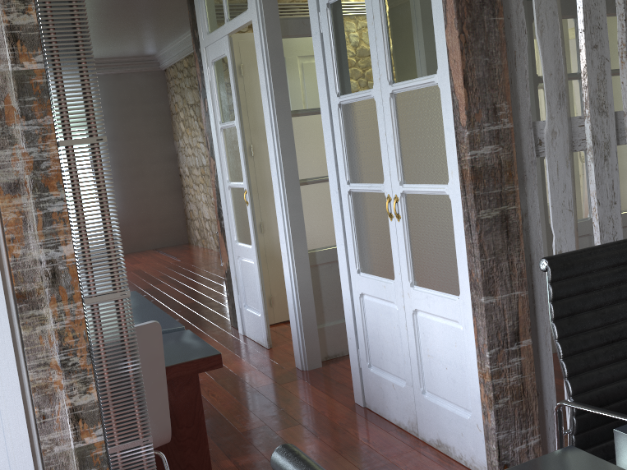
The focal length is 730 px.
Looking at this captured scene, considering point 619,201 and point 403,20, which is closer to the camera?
point 619,201

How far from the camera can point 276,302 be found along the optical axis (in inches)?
228

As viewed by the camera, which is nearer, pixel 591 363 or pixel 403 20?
pixel 591 363

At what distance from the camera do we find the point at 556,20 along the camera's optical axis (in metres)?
2.37

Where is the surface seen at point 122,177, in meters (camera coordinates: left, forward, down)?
(2.97, 11.37, -0.90)

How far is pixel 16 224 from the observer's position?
1786mm

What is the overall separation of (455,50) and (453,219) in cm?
82

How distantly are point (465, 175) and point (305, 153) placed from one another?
2408mm

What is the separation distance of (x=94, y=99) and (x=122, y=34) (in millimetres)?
7866

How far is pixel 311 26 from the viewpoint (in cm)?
365

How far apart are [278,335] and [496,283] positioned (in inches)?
132

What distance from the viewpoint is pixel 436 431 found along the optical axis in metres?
3.21

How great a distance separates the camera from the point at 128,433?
1917 millimetres

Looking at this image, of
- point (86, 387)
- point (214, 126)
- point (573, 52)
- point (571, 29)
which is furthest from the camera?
point (573, 52)

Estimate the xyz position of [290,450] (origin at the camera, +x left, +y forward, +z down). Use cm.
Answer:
(3, 96, 28)

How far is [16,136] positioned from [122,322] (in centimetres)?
53

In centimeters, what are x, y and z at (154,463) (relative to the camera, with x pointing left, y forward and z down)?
(42, 195, 60)

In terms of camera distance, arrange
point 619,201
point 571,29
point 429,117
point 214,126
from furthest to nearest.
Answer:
1. point 571,29
2. point 214,126
3. point 429,117
4. point 619,201

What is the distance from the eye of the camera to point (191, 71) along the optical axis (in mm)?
10129

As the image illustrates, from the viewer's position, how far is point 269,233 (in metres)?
5.74

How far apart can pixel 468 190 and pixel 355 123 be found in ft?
4.29

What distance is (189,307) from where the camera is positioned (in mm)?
6869

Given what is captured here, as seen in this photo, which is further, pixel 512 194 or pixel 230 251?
pixel 230 251
